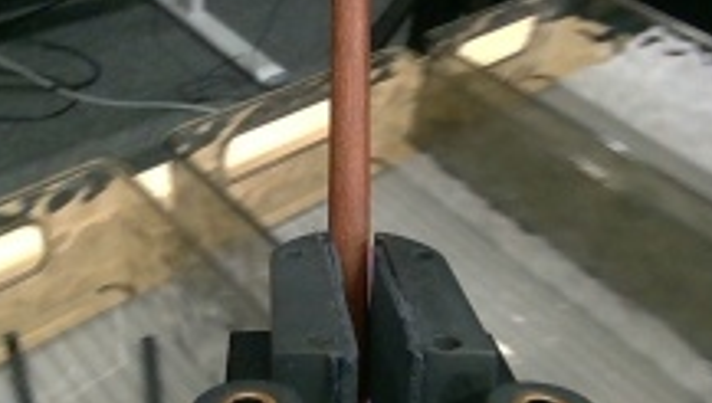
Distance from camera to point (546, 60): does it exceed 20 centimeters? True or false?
True
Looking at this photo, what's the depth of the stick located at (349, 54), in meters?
0.147 meters
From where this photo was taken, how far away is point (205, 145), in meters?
0.331 meters
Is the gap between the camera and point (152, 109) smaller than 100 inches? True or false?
True
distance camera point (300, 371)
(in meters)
0.077 meters
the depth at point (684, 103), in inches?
19.0 inches
